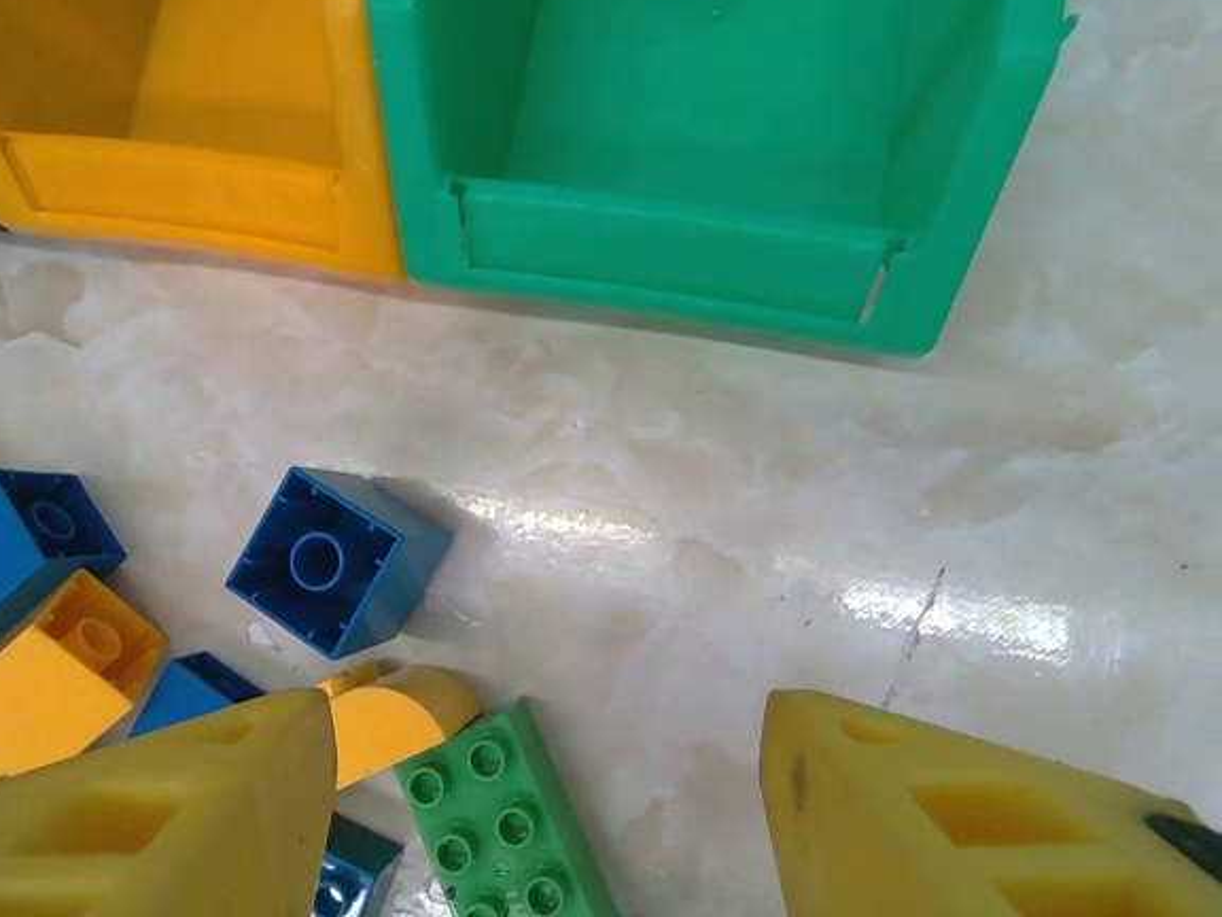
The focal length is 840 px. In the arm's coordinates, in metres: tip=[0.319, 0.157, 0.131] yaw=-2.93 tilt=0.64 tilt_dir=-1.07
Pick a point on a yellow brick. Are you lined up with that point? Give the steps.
Yellow brick: pixel (73, 671)
Going straight down, the gripper lands at: (646, 632)
Error right in the picture ≈ -0.136 m
Error up in the picture ≈ -0.008 m
Picture right, in the arm's axes = (cos(yaw), sin(yaw)) = (cos(-2.93), sin(-2.93)) = (-0.978, -0.210)
Picture up, in the arm's axes = (-sin(yaw), cos(yaw)) = (0.210, -0.978)
Move = error right × picture right + error up × picture up = -0.136 × (-0.978, -0.210) + (-0.008) × (0.210, -0.978) = (0.131, 0.036) m
Target = tip + move = (0.319, 0.157) + (0.131, 0.036) = (0.450, 0.193) m
Distance to move = √(0.131² + 0.036²) = 0.136 m
Lined up (within 0.02 m)? 0.136 ≥ 0.02, so no
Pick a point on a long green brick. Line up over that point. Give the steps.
Long green brick: pixel (503, 833)
Going straight down, the gripper lands at: (646, 632)
Error right in the picture ≈ -0.032 m
Error up in the picture ≈ -0.044 m
Picture right, in the arm's axes = (cos(yaw), sin(yaw)) = (cos(-2.93), sin(-2.93)) = (-0.978, -0.210)
Picture up, in the arm's axes = (-sin(yaw), cos(yaw)) = (0.210, -0.978)
Move = error right × picture right + error up × picture up = -0.032 × (-0.978, -0.210) + (-0.044) × (0.210, -0.978) = (0.022, 0.050) m
Target = tip + move = (0.319, 0.157) + (0.022, 0.050) = (0.341, 0.207) m
Distance to move = √(0.022² + 0.050²) = 0.055 m
Lined up before the move (within 0.02 m)? 0.055 ≥ 0.02, so no
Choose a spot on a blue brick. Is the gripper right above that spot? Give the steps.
Blue brick: pixel (338, 565)
Going straight down, the gripper lands at: (646, 632)
Error right in the picture ≈ -0.067 m
Error up in the picture ≈ 0.017 m
Picture right, in the arm's axes = (cos(yaw), sin(yaw)) = (cos(-2.93), sin(-2.93)) = (-0.978, -0.210)
Picture up, in the arm's axes = (-sin(yaw), cos(yaw)) = (0.210, -0.978)
Move = error right × picture right + error up × picture up = -0.067 × (-0.978, -0.210) + 0.017 × (0.210, -0.978) = (0.069, -0.003) m
Target = tip + move = (0.319, 0.157) + (0.069, -0.003) = (0.388, 0.154) m
Distance to move = √(0.069² + (-0.003)²) = 0.069 m
Lined up (within 0.02 m)? 0.069 ≥ 0.02, so no
